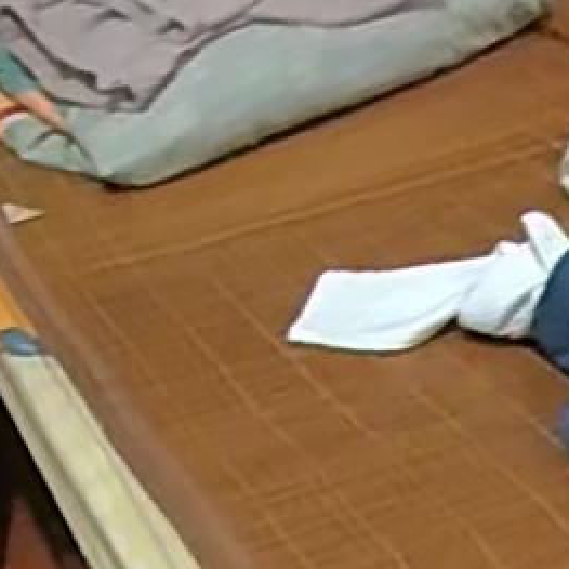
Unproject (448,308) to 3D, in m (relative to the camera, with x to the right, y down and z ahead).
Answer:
(0.122, 0.018, 0.955)

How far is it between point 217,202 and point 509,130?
1.057 ft

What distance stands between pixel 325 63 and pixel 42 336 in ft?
1.552

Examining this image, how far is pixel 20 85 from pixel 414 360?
0.546m

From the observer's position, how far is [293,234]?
3.641 feet

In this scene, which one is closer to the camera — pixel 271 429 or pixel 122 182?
pixel 271 429

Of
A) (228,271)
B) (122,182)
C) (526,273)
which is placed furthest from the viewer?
(122,182)

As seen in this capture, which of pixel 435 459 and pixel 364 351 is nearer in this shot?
pixel 435 459

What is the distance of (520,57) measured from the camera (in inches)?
57.06

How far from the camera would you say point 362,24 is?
1.343 metres

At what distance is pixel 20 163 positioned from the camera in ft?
4.094

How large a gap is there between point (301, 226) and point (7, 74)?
366 millimetres

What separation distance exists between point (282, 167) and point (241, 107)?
7.5 cm

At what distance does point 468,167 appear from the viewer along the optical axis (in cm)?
123.0

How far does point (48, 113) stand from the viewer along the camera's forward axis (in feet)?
4.072

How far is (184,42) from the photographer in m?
1.219

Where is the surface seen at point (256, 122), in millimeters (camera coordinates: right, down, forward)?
(-28, -159, 1257)

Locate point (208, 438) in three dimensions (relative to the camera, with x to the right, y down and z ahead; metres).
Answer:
(-0.052, 0.105, 0.876)

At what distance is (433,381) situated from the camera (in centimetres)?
90.8

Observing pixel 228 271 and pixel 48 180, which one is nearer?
pixel 228 271

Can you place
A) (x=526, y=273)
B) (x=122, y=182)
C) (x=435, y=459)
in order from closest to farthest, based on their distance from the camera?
(x=435, y=459) → (x=526, y=273) → (x=122, y=182)

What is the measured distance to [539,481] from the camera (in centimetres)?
81.0

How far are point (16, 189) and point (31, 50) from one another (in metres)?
0.139
